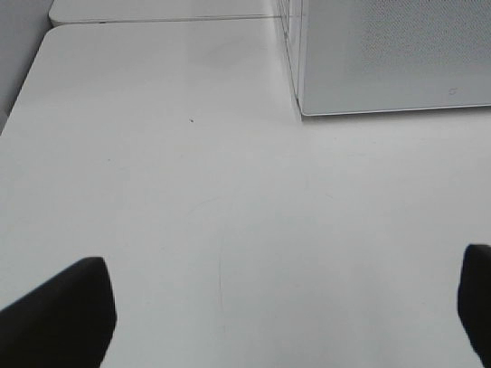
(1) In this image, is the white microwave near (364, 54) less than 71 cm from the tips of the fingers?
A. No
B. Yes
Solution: B.
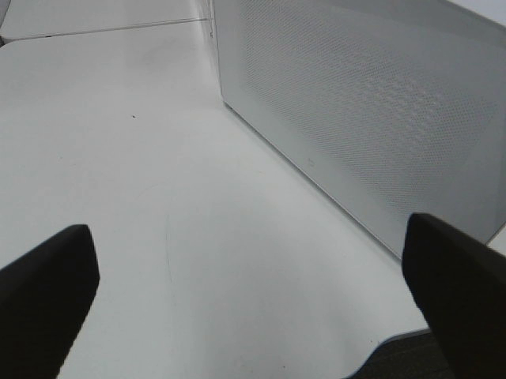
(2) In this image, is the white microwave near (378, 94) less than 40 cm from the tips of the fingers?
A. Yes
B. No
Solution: A.
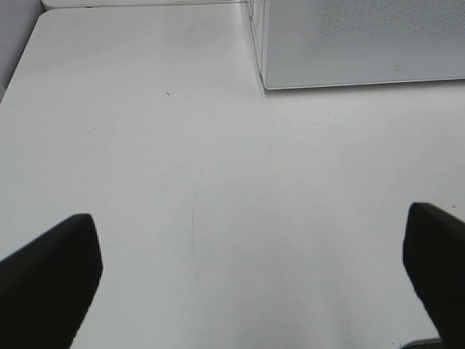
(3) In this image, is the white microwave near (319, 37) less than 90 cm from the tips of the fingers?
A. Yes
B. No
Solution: A.
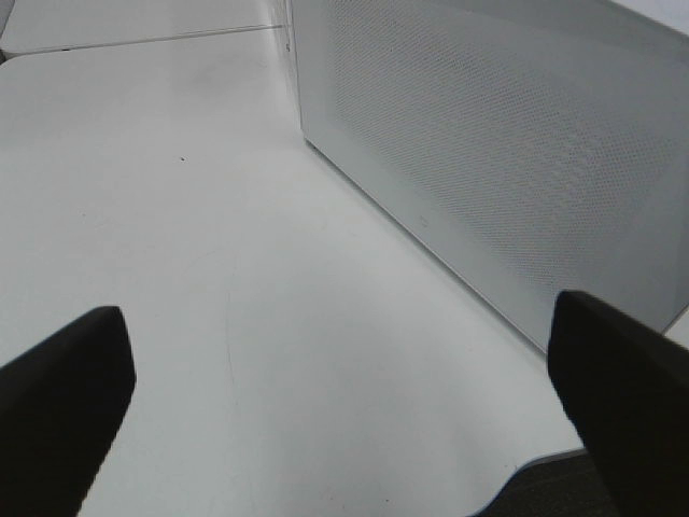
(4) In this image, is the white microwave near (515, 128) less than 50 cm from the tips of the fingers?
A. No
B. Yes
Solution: B.
